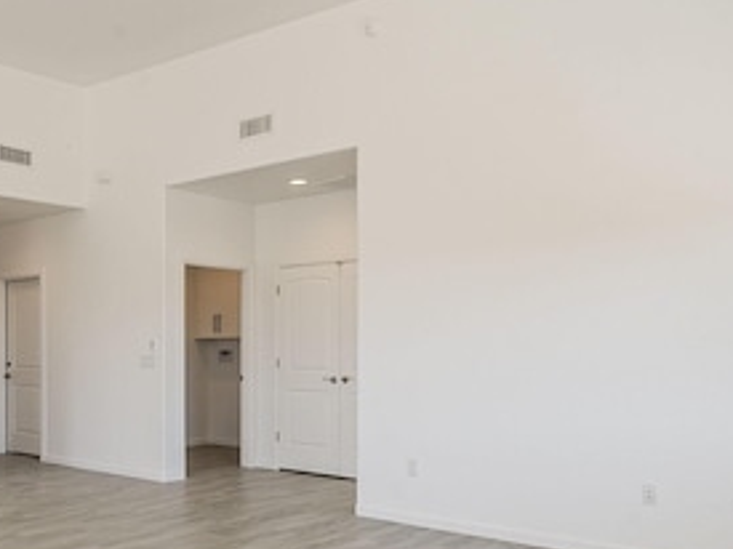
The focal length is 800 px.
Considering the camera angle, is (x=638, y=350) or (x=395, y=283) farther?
(x=395, y=283)

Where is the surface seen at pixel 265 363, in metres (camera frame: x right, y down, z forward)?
(-1.08, 0.94, 8.17)

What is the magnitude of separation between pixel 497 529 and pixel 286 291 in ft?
11.9

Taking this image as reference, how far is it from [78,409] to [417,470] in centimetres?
397

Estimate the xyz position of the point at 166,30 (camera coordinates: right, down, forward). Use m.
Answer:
(-1.68, -2.00, 6.62)

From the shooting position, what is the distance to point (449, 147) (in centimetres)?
568

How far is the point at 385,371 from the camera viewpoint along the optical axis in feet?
19.2

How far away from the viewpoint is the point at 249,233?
8301mm

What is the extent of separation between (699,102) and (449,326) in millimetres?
1964

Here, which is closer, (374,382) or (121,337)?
(374,382)

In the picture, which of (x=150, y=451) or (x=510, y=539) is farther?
(x=150, y=451)

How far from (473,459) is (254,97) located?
345cm

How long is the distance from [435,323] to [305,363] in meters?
2.64

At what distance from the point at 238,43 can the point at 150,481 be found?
398 centimetres

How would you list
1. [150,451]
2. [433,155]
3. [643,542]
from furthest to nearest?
[150,451] → [433,155] → [643,542]

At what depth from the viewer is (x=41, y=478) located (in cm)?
713

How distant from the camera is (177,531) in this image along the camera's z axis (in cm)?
512

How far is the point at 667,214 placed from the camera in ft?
16.0

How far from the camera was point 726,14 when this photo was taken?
189 inches

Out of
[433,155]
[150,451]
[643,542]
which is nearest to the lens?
[643,542]

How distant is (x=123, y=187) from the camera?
7.61 m

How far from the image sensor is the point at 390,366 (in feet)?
19.1

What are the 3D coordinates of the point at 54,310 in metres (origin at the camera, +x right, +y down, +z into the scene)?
(-3.34, 0.39, 8.13)
